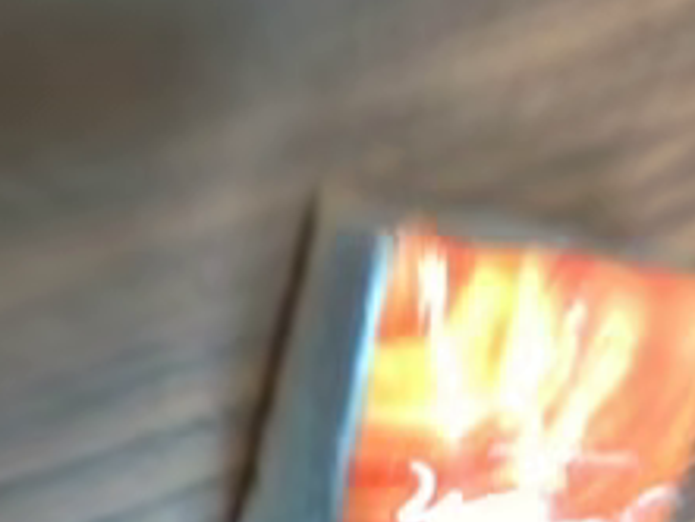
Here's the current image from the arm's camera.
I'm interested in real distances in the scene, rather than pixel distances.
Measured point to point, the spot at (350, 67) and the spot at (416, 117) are 1.2 cm apart.
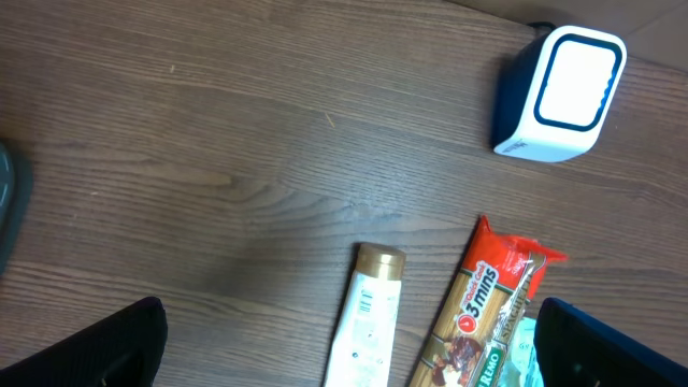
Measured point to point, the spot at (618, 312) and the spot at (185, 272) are 50.4 cm apart.
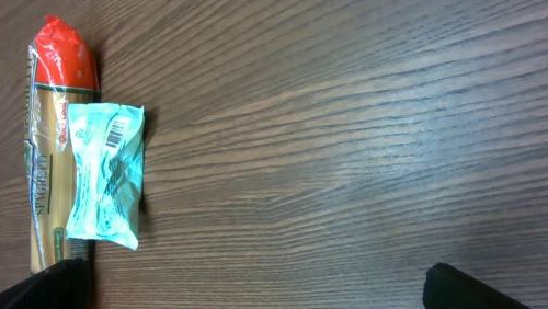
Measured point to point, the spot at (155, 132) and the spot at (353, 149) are 17.8 cm apart.
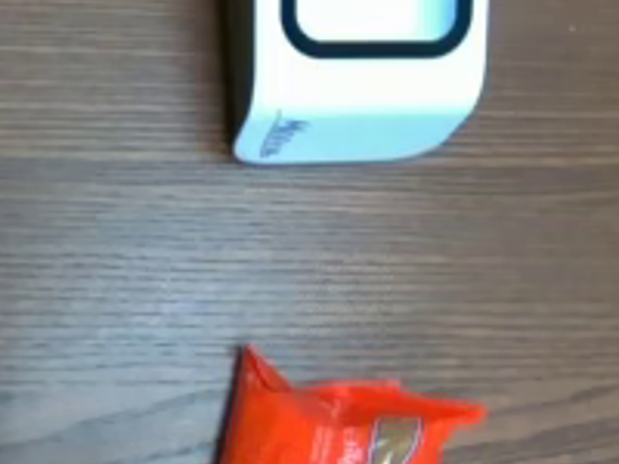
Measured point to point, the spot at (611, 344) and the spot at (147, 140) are 21.9 cm apart.
